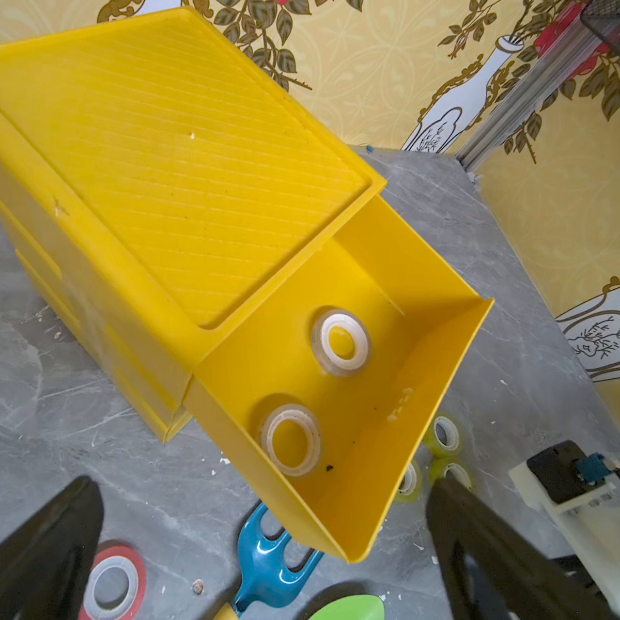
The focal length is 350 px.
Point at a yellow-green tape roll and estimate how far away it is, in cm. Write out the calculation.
Position in the image: (441, 437)
Edges: (433, 454), (455, 423)
Span in pixels = sqrt((455 - 433)^2 + (454 - 423)^2) = 38 px
Physical span: about 4.8 cm
Distance = focal length * physical span / span in pixels = 350 * 4.8 / 38 = 44.2 cm
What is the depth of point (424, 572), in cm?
35.1
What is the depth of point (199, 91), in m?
0.232
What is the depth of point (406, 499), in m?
0.368
